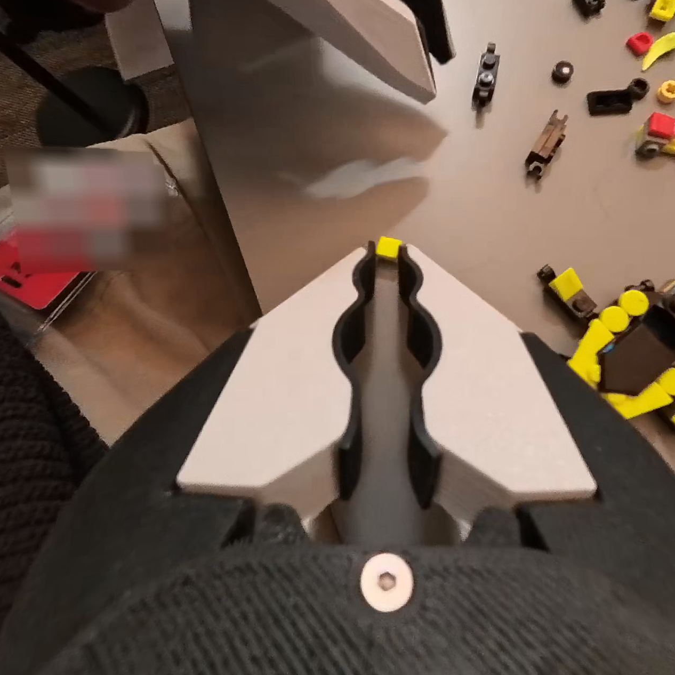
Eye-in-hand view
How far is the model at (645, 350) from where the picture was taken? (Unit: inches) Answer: Somewhere near 4.7 in.
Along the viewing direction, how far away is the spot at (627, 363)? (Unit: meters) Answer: Roughly 0.119 m.
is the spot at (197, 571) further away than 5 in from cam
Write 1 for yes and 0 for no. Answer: 0
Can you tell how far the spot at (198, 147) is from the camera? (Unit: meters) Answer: Roughly 0.209 m.
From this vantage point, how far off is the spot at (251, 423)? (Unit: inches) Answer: I'd say 3.1 in.
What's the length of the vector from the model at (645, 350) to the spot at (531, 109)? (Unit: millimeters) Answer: Straight line: 102 mm.
